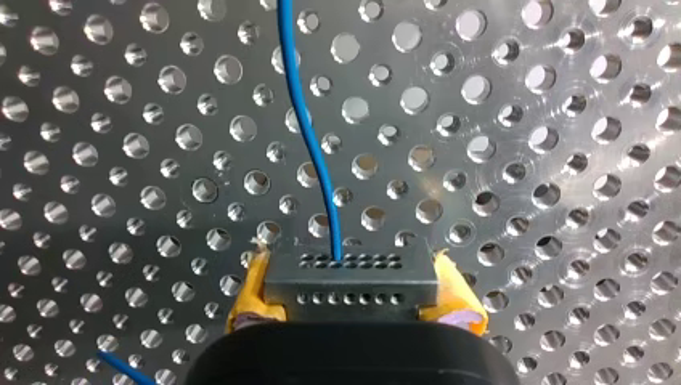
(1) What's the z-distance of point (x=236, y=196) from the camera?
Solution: 17.8 centimeters.
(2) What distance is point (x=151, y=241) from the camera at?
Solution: 18.7 centimeters.
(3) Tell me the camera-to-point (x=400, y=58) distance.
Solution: 15.7 centimeters.
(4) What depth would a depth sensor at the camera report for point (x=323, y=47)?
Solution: 15.8 centimeters.
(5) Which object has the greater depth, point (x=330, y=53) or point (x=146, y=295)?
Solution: Point (x=146, y=295).
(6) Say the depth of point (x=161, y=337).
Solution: 20.3 centimeters.
